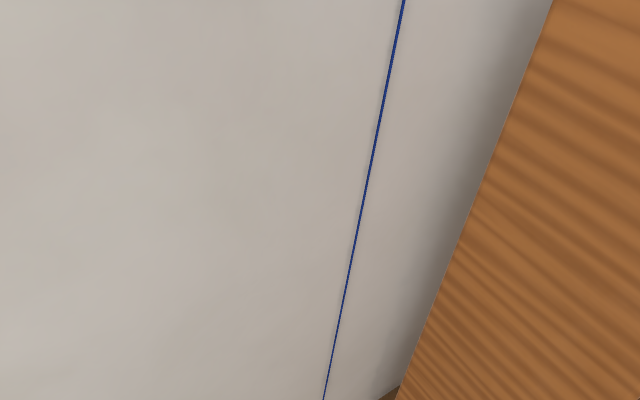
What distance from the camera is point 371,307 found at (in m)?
0.717

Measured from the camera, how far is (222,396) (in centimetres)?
62.3

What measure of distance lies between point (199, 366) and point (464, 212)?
14.89 inches

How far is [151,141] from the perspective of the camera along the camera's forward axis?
34.4cm

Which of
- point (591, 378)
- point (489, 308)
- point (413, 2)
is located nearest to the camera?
point (413, 2)

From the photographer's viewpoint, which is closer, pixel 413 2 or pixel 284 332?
pixel 413 2

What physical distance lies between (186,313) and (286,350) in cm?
19.9

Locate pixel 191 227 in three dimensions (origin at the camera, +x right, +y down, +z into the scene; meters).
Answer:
(-0.099, 0.021, 0.416)

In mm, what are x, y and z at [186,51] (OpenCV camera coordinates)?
(-79, -88, 319)

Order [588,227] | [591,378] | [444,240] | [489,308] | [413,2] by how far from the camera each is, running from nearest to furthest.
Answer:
[413,2] < [588,227] < [591,378] < [489,308] < [444,240]

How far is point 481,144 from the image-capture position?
61.3cm

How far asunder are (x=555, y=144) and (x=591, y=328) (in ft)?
0.560

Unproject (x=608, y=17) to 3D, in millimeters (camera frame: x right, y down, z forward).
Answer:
(201, -127, 377)

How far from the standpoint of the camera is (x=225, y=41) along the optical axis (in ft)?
1.084

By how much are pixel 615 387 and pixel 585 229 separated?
15.2 centimetres

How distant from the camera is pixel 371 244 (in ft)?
1.990

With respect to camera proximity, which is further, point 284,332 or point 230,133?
point 284,332

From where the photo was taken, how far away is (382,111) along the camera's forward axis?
1.514 feet

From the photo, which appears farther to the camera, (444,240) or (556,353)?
(444,240)

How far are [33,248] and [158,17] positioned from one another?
0.167 meters

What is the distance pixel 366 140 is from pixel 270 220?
0.362 ft

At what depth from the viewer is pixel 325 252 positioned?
558 millimetres

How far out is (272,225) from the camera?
18.71 inches
